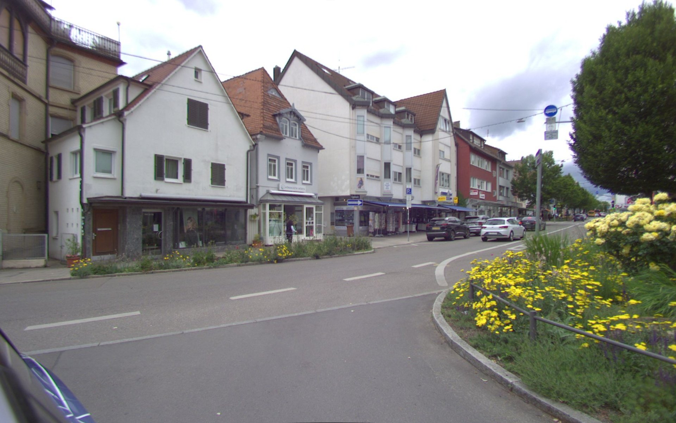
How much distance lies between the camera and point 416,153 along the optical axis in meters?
36.5

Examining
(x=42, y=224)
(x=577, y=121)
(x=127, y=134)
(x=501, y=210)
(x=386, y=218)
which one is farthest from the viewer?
(x=501, y=210)

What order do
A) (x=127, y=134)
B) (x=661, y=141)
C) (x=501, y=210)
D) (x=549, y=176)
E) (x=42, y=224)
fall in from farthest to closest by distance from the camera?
1. (x=501, y=210)
2. (x=549, y=176)
3. (x=42, y=224)
4. (x=127, y=134)
5. (x=661, y=141)

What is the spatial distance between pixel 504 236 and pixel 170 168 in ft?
60.4

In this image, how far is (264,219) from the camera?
20.4 m

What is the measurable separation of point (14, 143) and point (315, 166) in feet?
52.2

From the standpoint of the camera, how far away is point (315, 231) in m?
23.7

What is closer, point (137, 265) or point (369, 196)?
point (137, 265)

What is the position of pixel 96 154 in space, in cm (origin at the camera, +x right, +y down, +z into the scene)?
(-978, -223, 1456)

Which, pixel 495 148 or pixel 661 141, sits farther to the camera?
pixel 495 148

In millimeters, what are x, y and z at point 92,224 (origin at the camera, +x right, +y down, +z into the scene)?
(-9962, 565, 14557)

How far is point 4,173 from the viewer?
1444 cm

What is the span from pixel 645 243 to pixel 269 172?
18.8 metres

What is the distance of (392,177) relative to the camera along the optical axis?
3192cm

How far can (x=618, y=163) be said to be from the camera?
1174 cm

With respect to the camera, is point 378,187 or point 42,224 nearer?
point 42,224

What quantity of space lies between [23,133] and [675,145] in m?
25.0

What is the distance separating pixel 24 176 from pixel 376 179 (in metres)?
22.4

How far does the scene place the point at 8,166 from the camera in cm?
1464

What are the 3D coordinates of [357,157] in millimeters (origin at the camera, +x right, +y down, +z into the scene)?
(1900, -3920, 26996)

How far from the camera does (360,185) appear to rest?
88.1 ft

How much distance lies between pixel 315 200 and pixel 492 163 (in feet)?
118

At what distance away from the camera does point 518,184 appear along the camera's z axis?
52994mm
